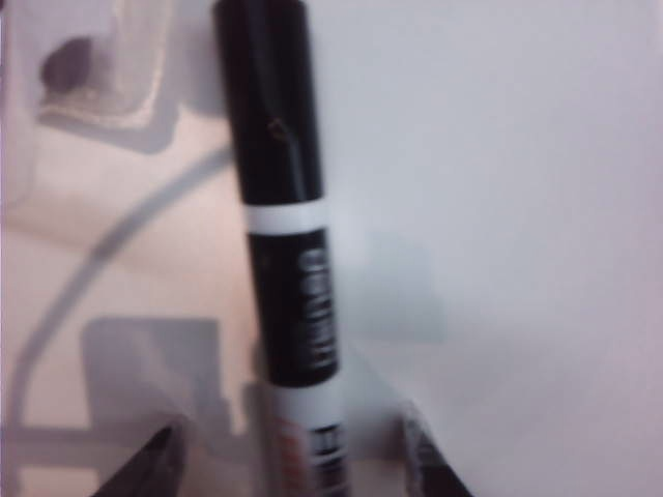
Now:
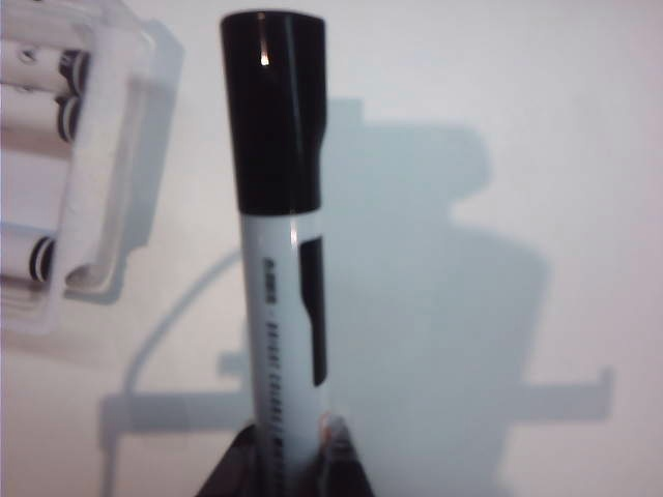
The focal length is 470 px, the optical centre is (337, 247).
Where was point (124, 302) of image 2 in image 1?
[180, 152]
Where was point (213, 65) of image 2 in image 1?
out of view
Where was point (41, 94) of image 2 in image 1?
out of view
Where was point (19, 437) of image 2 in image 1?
[15, 361]
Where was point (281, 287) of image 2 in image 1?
moved
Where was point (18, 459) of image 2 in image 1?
[16, 392]
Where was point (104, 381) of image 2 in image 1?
[147, 288]
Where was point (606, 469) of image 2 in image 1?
out of view
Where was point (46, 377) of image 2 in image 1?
[49, 272]
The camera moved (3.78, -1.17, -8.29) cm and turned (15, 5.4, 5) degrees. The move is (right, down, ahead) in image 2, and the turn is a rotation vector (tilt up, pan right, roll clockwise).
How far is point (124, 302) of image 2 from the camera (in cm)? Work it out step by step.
Match in image 1: (180, 152)
Lens distortion: small
With the camera's turn undone = (180, 152) rotated by (-15, -5.4, -5) degrees = (129, 291)
Shift in y = 291 - 302 = -11 px
Pixels from centre = 291 - 247 = 44 px
Depth = (focal length · move down - pixels from centre · move ahead) / shift = (470 · (-1.17) - 44 · (-8.29)) / (-11) = (-549.9 - (-364.76)) / (-11) = -185.14 / (-11) = 16.8 cm
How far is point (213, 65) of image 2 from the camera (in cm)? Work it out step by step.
Match in image 1: out of view, so can't triangulate
Estimated depth ≈ 17.0 cm
